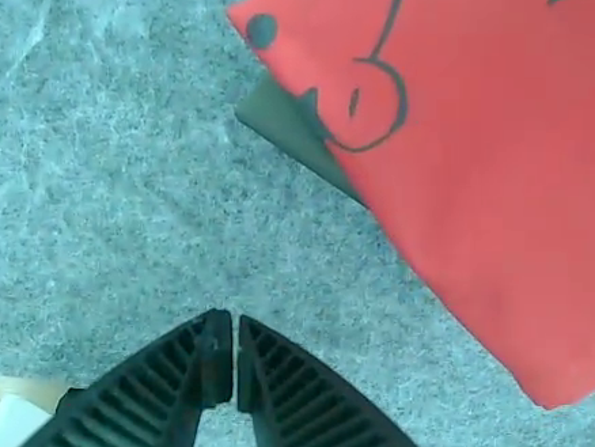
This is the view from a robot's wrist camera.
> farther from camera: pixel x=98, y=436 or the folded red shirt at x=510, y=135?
folded red shirt at x=510, y=135
